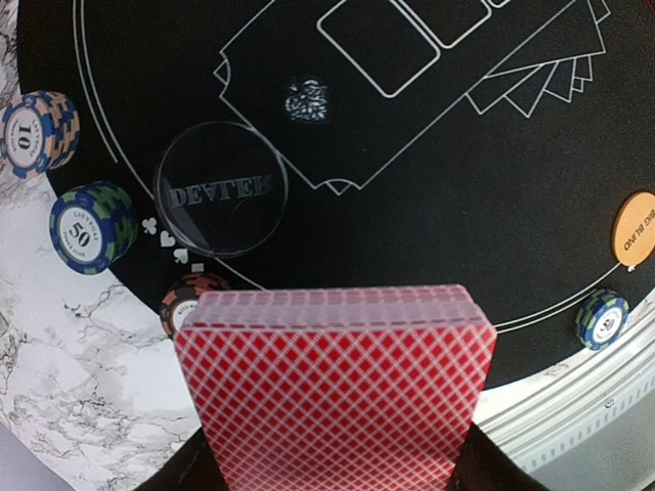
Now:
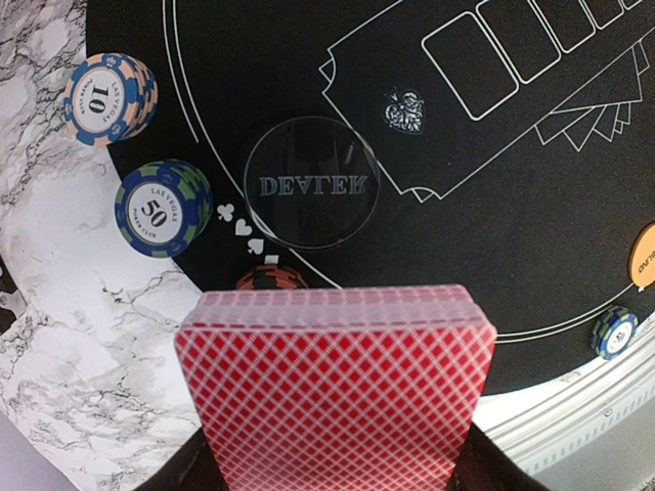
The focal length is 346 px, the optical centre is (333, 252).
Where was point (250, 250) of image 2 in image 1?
[176, 260]
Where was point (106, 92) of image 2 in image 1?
[29, 129]
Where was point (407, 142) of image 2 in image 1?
[314, 133]
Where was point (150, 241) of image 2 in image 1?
[81, 260]
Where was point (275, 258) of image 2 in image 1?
[201, 266]
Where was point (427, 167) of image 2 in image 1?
[339, 156]
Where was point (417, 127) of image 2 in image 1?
[322, 115]
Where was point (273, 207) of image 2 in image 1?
[186, 216]
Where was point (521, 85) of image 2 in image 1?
[443, 51]
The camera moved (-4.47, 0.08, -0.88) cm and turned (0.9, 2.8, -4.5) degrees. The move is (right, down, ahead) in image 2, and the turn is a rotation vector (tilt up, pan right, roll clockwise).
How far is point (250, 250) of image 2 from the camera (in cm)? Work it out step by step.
Match in image 1: (176, 260)
Lens distortion: too large to triangulate
Depth ~ 16.3 cm
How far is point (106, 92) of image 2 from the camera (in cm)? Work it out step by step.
Match in image 1: (29, 129)
Lens distortion: too large to triangulate
Depth ~ 11.0 cm
